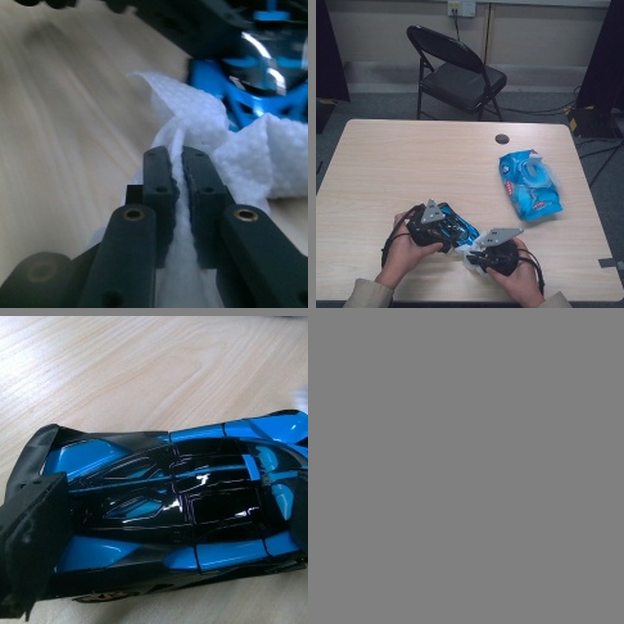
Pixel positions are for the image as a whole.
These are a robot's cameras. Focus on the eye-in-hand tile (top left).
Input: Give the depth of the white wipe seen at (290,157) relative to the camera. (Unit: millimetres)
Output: 83 millimetres
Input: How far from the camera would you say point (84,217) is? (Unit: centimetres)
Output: 11.9 centimetres
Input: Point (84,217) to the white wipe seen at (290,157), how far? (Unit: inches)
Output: 3.3 inches
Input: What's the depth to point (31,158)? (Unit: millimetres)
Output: 139 millimetres
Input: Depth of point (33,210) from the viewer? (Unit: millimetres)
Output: 124 millimetres
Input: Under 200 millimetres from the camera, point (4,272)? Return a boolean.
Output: true
